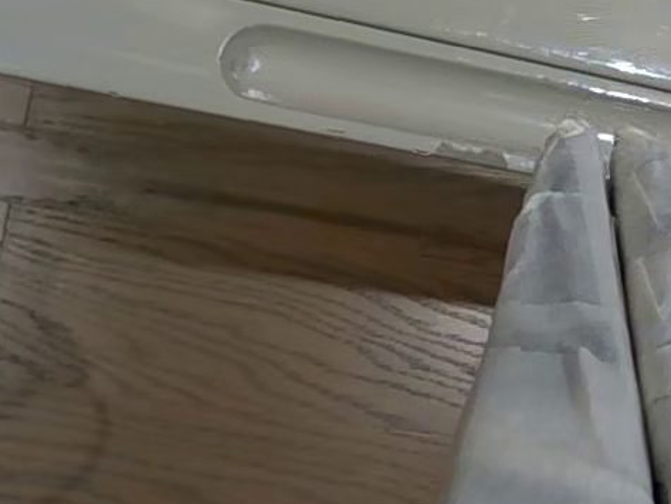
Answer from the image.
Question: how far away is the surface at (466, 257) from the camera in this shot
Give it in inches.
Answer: I'd say 30.2 inches.

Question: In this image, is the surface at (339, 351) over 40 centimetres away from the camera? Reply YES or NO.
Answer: YES

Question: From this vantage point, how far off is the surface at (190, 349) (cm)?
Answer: It's roughly 76.3 centimetres from the lens.

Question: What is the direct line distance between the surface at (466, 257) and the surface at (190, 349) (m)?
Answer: My estimate is 0.229 metres.

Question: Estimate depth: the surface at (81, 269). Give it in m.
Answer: It's 0.763 metres away.

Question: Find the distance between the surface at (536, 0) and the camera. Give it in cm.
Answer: It's 17.0 centimetres away.

